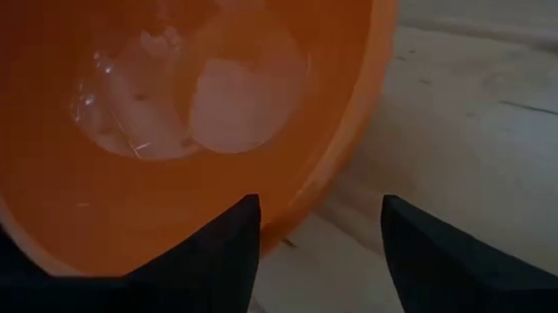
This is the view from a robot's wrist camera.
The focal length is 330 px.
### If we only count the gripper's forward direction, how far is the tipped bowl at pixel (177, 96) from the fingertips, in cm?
11.6 cm in the pointing direction.

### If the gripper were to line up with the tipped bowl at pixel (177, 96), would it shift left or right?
Easy: left.

